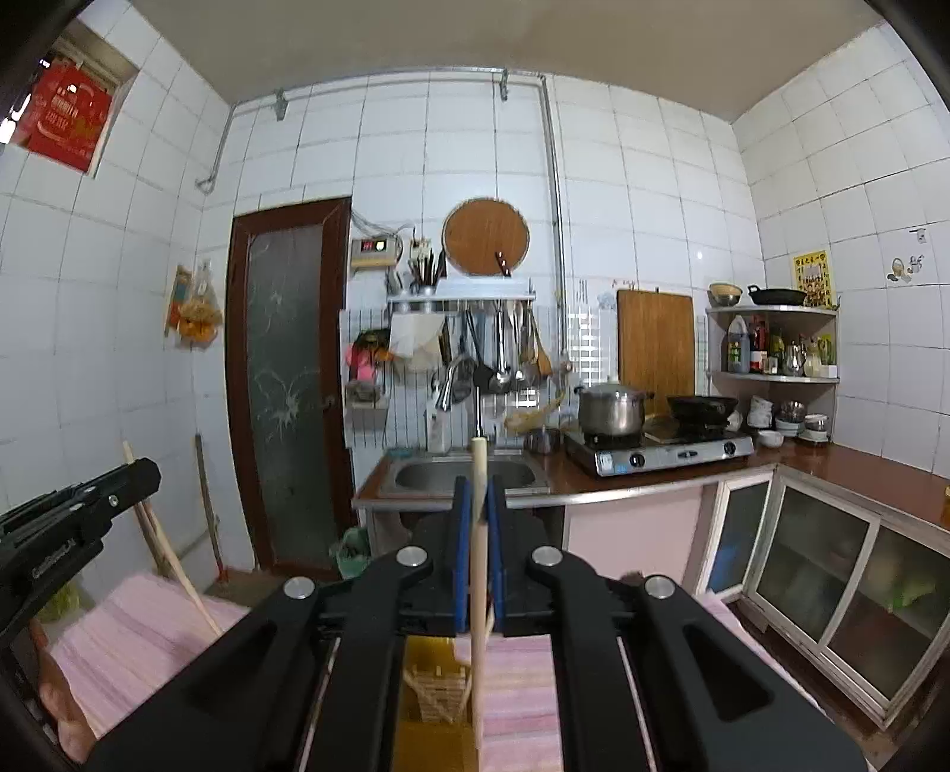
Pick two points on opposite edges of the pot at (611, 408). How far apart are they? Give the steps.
True span ≈ 18.3 cm
Opposite edges: (614, 382), (614, 436)
Apparent span = 436 − 382 = 54 px
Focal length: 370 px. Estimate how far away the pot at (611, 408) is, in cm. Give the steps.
Distance = focal length × true span / apparent span = 370 × 18.3 / 54 = 125.4 cm
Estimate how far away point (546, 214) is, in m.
1.501
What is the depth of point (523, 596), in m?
0.070
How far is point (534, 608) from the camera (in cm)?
6.7
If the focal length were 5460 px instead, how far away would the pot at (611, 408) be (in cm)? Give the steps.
Distance = focal length × true span / apparent span = 5460 × 18.3 / 54 = 1850.3 cm
